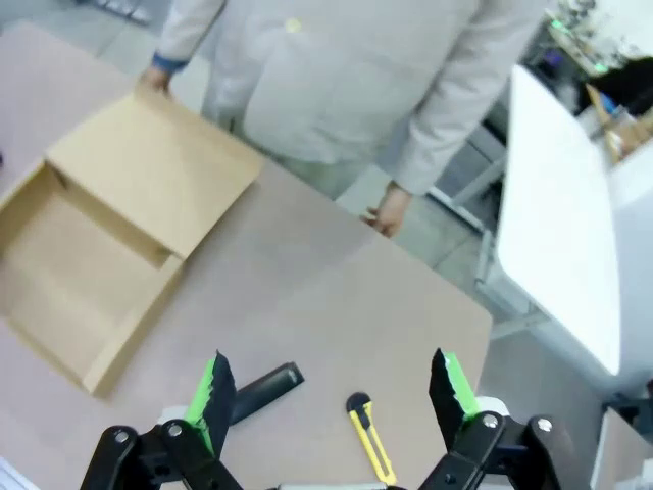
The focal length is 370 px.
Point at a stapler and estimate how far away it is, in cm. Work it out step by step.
Position in the image: (263, 389)
Edge pixels: (255, 380), (269, 403)
Size in pixels = sqrt((269 - 255)^2 + (403 - 380)^2) = 27 px
Actual size ≈ 3.1 cm
Distance = focal length * actual size / size in pixels = 370 * 3.1 / 27 = 42.5 cm
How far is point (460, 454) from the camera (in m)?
0.077
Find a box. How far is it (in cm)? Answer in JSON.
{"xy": [154, 168], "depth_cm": 42.0}
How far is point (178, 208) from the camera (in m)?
0.409
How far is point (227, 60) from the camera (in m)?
0.542
